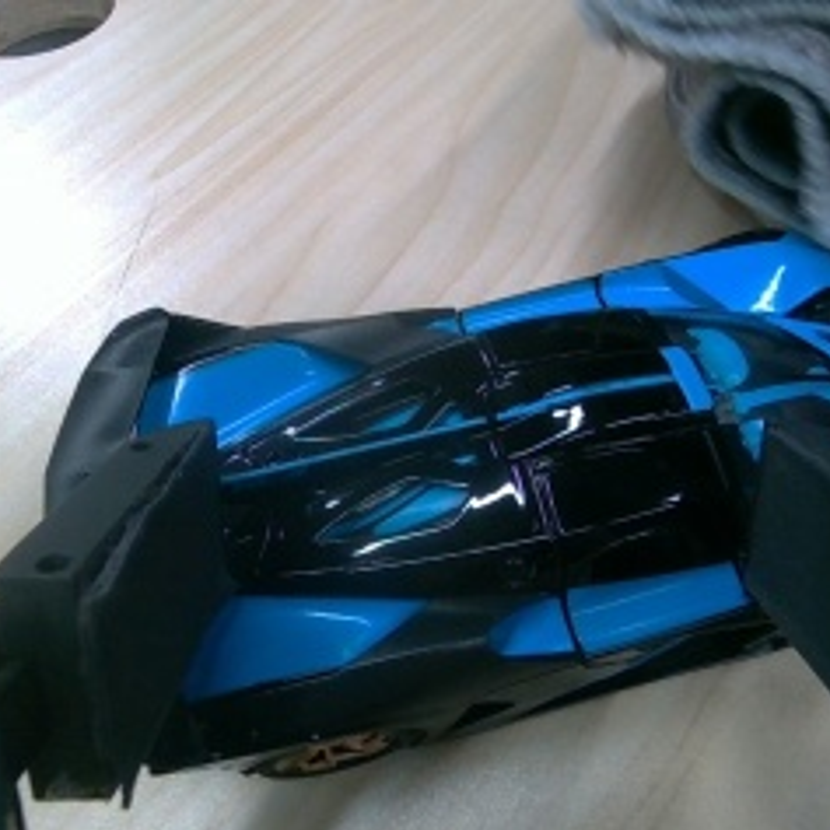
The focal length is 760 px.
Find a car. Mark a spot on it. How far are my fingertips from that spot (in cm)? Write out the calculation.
Where the fingertips would meet: pixel (478, 471), depth ≈ 11.4 cm
Car: pixel (488, 460), depth ≈ 9.1 cm
Forward = object depth − fingertip depth = 9.1 − 11.4 = -2.3 cm
Right of the fingertips ≈ -0.1 cm
Down from the fingertips ≈ -0.3 cm
Straight-line distance = √(forward² + right² + down²) = √((-2.3)² + (-0.1)² + (-0.3)²) = 2.3 cm
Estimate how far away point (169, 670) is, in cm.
7.6
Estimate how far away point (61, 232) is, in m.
0.18
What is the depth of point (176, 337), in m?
0.10
